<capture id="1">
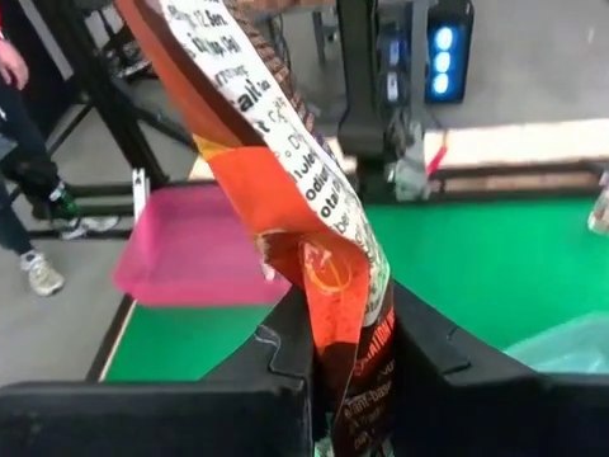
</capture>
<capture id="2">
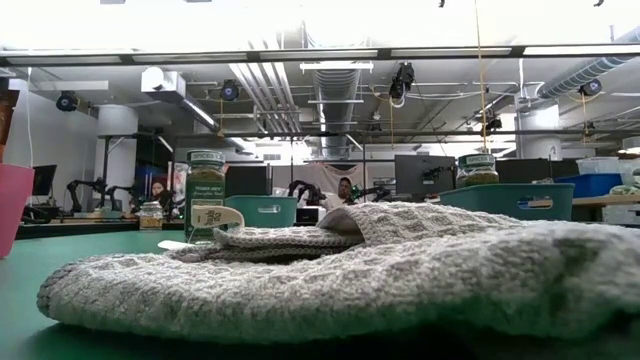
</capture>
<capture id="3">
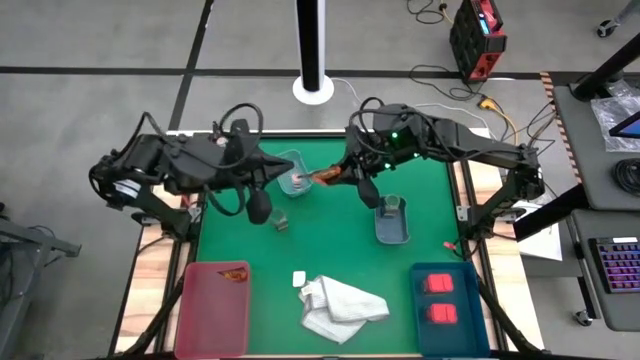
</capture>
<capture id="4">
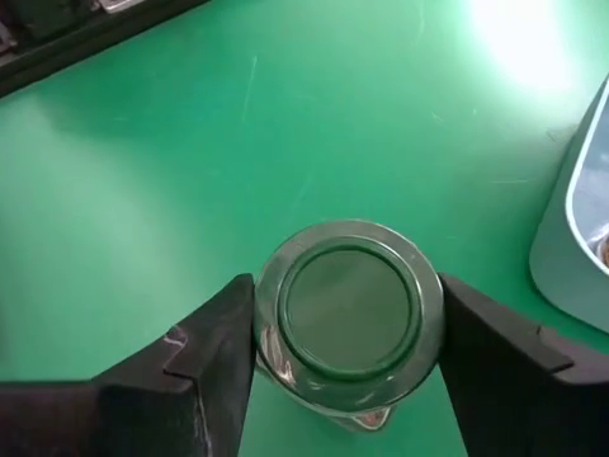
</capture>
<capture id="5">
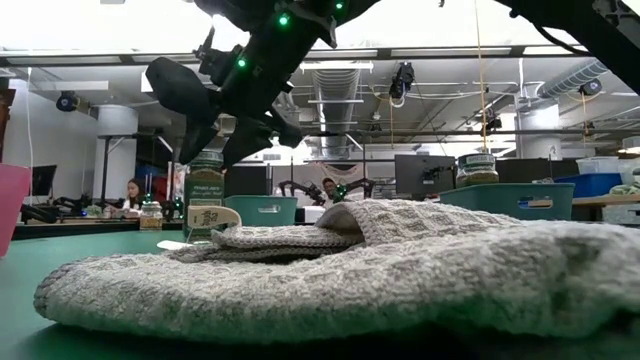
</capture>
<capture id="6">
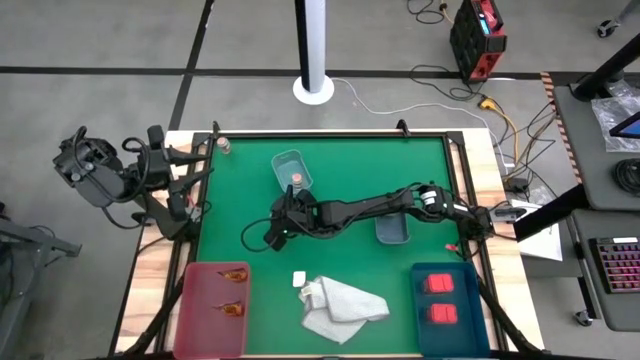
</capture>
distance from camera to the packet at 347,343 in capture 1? Somewhere near 2.9in.
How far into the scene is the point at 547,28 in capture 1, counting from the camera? The point at 547,28 in capture 1 sits about 101.7in away.
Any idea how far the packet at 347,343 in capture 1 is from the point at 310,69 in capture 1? approx 97.8in
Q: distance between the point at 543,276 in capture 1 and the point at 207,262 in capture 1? It's about 18.6in.
